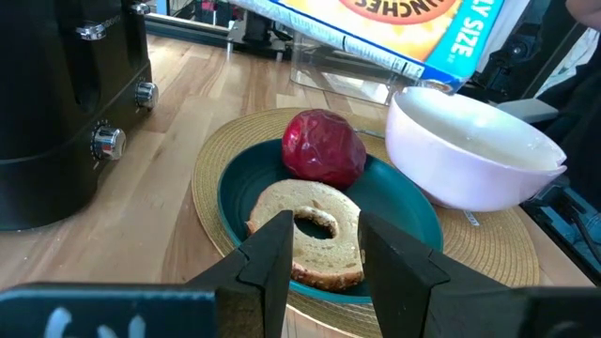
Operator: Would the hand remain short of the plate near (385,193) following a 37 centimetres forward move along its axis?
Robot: no
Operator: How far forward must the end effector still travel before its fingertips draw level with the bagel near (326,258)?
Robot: 91 millimetres
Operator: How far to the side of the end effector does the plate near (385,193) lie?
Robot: 77 millimetres right
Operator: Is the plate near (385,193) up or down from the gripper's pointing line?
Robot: down
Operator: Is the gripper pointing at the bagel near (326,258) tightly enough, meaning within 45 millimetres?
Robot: no
